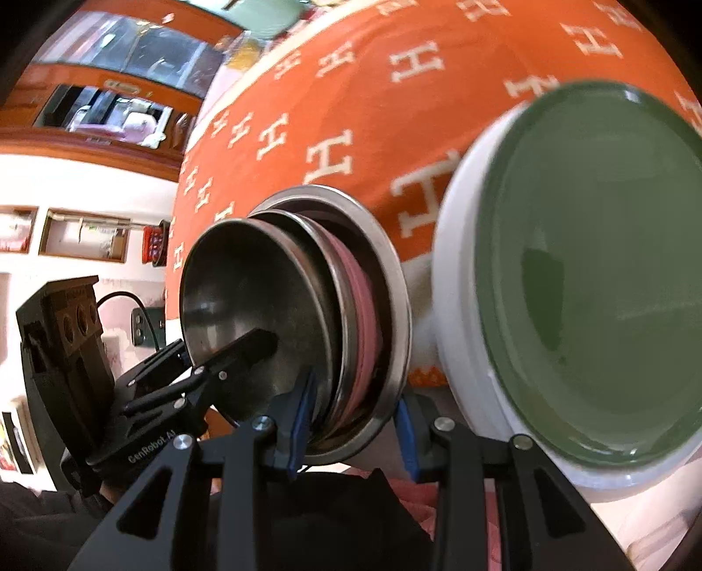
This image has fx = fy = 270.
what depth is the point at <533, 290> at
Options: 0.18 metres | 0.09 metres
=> 0.09 metres
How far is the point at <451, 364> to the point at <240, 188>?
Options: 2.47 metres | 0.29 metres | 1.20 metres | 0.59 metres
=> 0.29 metres
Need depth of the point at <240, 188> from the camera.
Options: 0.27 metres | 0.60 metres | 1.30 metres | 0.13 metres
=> 0.27 metres
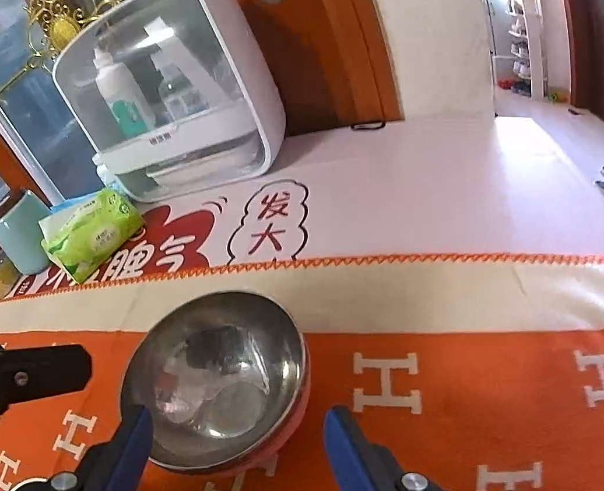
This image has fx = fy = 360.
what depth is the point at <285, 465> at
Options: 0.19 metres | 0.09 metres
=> 0.19 metres
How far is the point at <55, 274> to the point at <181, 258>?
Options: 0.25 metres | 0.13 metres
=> 0.25 metres
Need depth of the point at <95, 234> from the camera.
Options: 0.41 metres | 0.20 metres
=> 0.41 metres
